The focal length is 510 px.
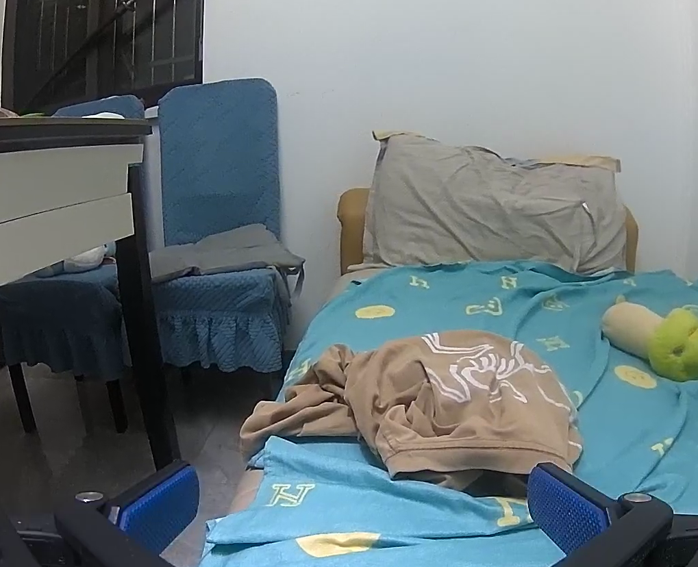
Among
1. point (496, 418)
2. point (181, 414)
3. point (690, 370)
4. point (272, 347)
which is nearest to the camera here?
point (496, 418)

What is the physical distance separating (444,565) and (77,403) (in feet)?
4.856

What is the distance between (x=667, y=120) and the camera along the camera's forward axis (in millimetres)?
1341

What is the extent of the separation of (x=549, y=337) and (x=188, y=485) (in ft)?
2.496

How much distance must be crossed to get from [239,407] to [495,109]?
1.159 m

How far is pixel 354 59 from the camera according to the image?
1437mm

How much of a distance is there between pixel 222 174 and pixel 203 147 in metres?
0.106

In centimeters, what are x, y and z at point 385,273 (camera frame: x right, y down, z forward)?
(8.0, -2.2, 110.9)

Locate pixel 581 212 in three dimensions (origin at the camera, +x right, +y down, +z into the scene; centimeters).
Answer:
(61.0, -19.9, 124.4)

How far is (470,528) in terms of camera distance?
0.358 m

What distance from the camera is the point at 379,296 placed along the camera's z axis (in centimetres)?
100.3

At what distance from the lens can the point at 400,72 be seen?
1427 millimetres

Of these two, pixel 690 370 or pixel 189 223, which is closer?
pixel 690 370

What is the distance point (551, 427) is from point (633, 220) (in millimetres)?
1189

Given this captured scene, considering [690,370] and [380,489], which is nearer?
[380,489]

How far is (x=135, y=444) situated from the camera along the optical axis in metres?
1.241

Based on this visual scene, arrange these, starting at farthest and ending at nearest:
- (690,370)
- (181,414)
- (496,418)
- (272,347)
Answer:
(181,414), (272,347), (690,370), (496,418)

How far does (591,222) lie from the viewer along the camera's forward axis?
4.077 feet

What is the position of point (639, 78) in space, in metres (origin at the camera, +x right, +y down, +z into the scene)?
(0.894, -0.671, 1.325)

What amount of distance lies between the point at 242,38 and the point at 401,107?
1.799 ft

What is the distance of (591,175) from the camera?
1.295 m

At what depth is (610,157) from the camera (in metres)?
1.390

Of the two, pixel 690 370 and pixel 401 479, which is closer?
pixel 401 479
